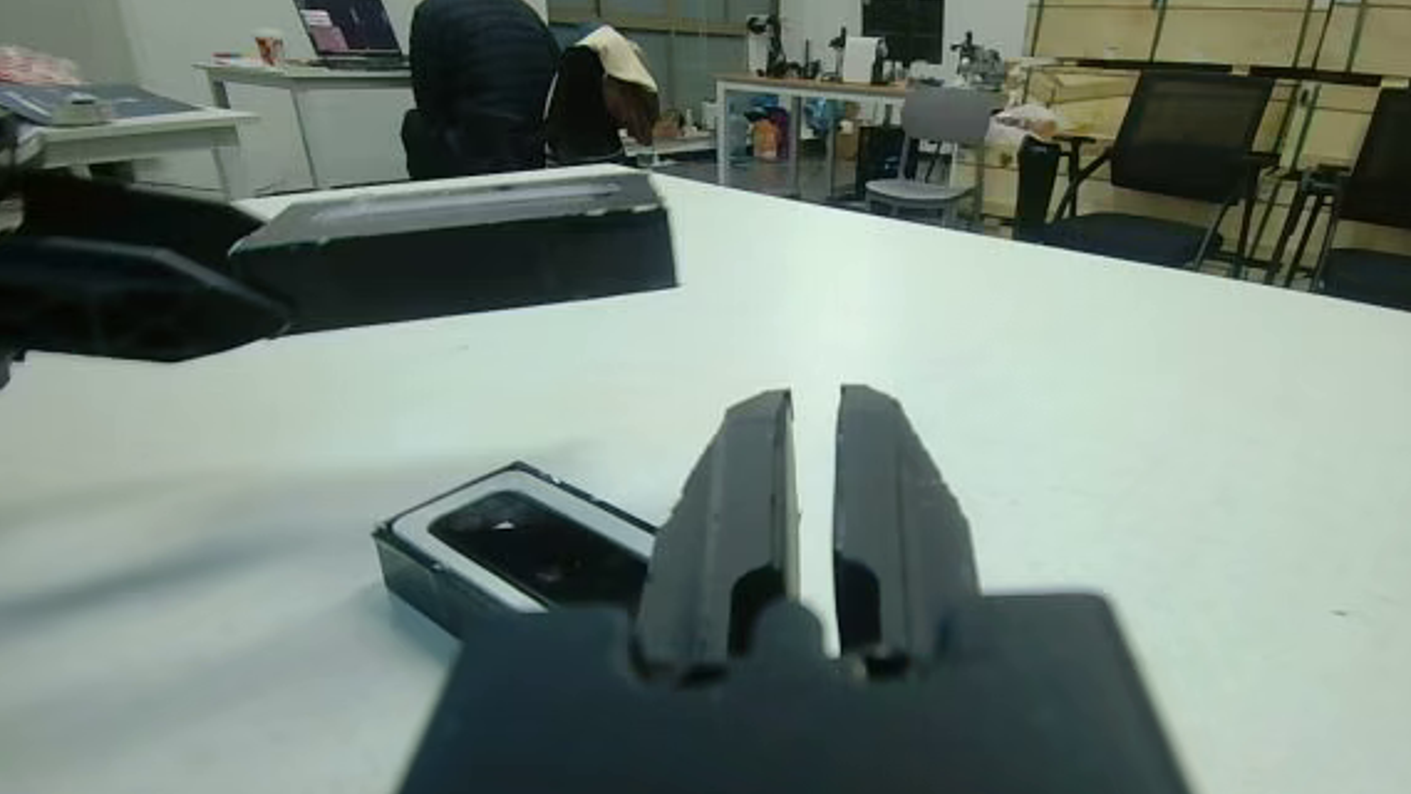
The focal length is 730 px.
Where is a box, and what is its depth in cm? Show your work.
Position in the image: (430, 559)
Opposite edges: (383, 567), (644, 521)
Size in the image = sqrt((644 - 383)^2 + (567 - 521)^2) = 265 px
Physical size: about 7.3 cm
Depth = focal length * physical size / size in the image = 730 * 7.3 / 265 = 20.1 cm
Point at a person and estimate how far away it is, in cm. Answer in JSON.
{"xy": [477, 50], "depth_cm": 211.9}
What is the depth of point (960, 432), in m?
0.326
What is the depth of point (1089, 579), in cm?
23.8
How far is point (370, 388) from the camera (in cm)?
33.7
